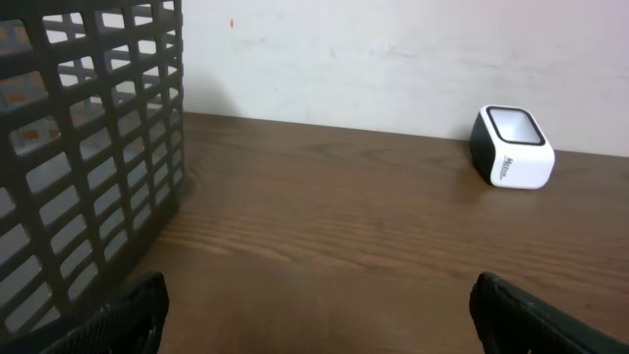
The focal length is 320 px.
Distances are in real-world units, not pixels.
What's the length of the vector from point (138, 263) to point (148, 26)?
Best guess: 20.4cm.
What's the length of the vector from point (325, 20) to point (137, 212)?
Best guess: 40.7cm.
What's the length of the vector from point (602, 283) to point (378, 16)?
Best guess: 44.9cm.
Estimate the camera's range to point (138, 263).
Point (138, 263) sits about 29.3cm away.
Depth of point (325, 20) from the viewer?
50.8cm or so.
